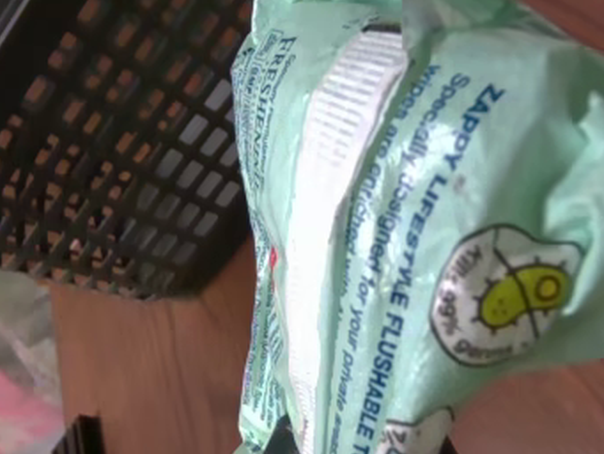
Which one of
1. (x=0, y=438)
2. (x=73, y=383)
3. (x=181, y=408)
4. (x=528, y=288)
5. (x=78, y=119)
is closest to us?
(x=528, y=288)

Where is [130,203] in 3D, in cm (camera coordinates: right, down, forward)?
(-14.3, -2.0, 49.6)

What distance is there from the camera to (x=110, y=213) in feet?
1.624

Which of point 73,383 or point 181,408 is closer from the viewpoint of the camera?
point 181,408

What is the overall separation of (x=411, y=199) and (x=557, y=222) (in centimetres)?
1.5

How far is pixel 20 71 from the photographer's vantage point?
0.400m

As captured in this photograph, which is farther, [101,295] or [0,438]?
[0,438]

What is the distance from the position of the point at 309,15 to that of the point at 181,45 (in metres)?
0.375

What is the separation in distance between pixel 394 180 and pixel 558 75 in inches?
0.80

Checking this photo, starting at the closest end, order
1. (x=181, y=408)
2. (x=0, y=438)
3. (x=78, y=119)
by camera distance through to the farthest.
(x=78, y=119)
(x=181, y=408)
(x=0, y=438)

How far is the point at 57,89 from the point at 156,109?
7.2 cm

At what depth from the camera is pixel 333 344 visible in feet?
0.221

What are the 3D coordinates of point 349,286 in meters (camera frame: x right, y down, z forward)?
(0.006, 0.007, 0.065)

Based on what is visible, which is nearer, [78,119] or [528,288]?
[528,288]

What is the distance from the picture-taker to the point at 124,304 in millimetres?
713

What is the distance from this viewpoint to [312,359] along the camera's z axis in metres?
0.070

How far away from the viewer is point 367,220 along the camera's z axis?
6.4cm

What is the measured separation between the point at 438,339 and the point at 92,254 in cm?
49.2

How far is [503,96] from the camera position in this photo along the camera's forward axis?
59 mm

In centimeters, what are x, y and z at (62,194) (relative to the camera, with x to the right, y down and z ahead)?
(-18.7, -2.5, 46.5)

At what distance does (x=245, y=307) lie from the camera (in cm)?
53.6

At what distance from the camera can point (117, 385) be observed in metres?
0.645
